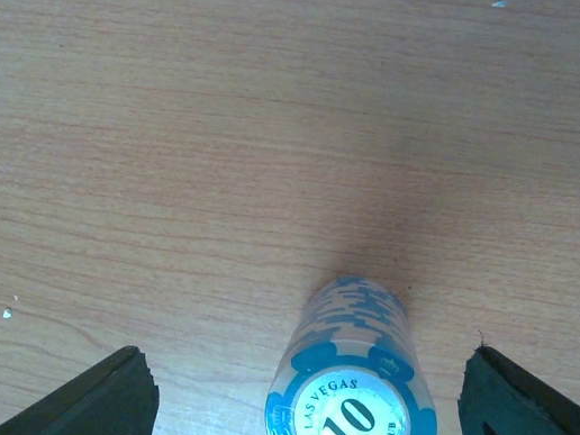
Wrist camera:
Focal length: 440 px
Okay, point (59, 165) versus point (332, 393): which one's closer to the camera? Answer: point (332, 393)
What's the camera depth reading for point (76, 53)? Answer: around 18.4 centimetres
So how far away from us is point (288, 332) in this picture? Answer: around 17.4 centimetres
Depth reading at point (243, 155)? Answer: around 17.3 centimetres
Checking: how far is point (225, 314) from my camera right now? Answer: around 17.9 centimetres
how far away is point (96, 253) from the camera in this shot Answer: around 18.8 centimetres
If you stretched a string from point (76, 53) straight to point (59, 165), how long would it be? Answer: around 4.8 centimetres
